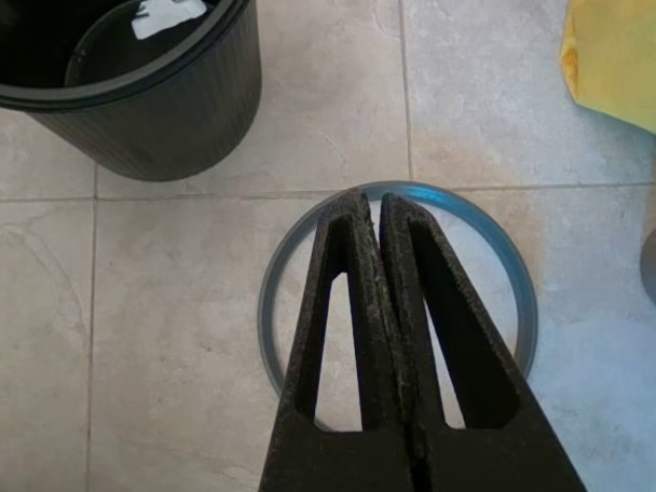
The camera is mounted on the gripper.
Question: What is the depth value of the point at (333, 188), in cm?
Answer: About 66.9 centimetres

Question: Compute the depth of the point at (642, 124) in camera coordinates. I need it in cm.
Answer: About 61.3 centimetres

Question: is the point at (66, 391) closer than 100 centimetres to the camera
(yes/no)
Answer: Yes

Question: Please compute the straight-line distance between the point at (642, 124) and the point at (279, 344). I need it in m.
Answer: About 0.386 metres

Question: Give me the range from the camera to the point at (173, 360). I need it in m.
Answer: About 0.640 metres

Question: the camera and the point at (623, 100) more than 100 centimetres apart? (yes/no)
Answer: No

